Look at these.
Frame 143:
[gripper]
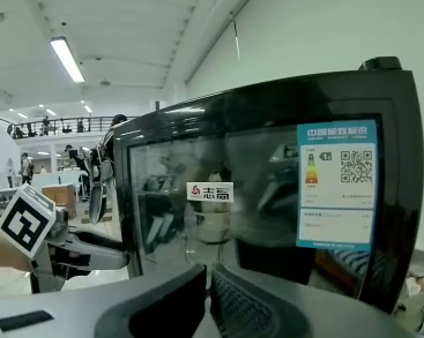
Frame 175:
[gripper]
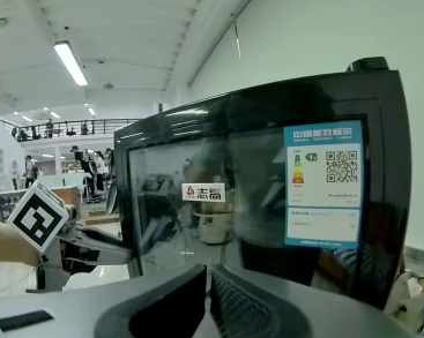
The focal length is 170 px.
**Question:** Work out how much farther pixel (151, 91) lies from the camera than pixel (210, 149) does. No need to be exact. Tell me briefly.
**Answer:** 356 cm, approximately.

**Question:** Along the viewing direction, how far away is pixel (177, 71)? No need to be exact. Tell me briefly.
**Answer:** Maybe 288 cm.

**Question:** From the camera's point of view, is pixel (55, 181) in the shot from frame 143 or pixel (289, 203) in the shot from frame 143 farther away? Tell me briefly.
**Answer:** Pixel (55, 181) in the shot from frame 143, by depth.

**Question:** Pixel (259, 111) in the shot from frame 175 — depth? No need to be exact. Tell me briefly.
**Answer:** Somewhere near 16 cm.

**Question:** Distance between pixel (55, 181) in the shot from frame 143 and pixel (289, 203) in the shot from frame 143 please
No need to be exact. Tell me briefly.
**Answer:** 452 cm

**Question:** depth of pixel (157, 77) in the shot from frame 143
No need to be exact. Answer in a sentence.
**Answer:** Its depth is about 338 cm.

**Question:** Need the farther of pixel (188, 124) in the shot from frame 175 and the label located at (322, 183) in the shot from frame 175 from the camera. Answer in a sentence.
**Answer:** It would be pixel (188, 124) in the shot from frame 175.

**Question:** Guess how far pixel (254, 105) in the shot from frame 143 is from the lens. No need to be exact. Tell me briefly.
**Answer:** 16 cm from the camera.

